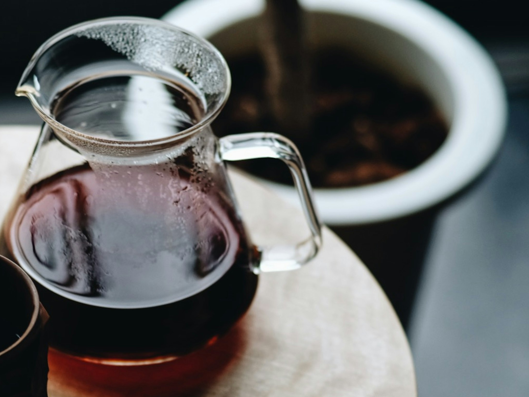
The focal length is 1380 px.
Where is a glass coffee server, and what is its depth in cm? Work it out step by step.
Position in the image: (140, 196)
Opposite edges: (115, 18), (160, 360)
Size in pixels = √((160 - 115)² + (360 - 18)²) = 345 px
Actual size ≈ 15.1 cm
Distance from the camera = focal length · actual size / size in pixels = 1380 · 15.1 / 345 = 60.4 cm
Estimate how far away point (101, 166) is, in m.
0.59
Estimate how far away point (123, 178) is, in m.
0.59
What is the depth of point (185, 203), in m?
0.60
